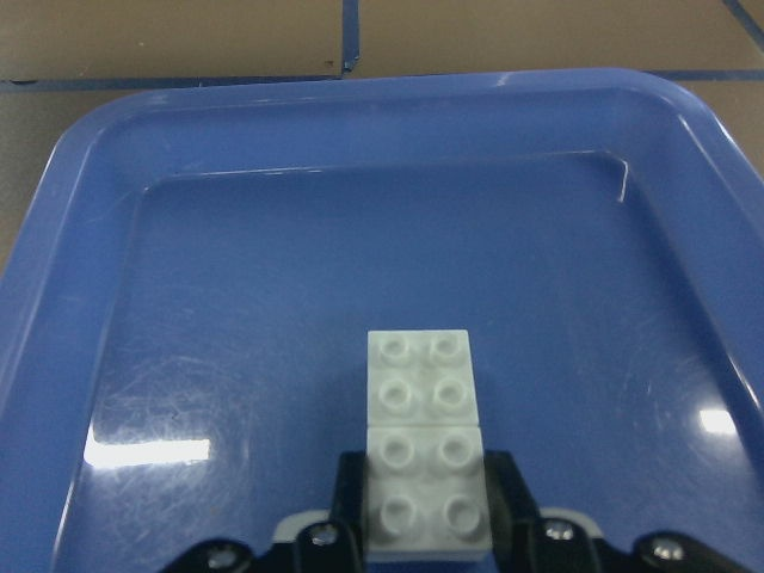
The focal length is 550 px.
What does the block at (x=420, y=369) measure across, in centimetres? Just about 3.1 cm.
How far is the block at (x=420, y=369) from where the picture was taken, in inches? 6.5 in from the camera.
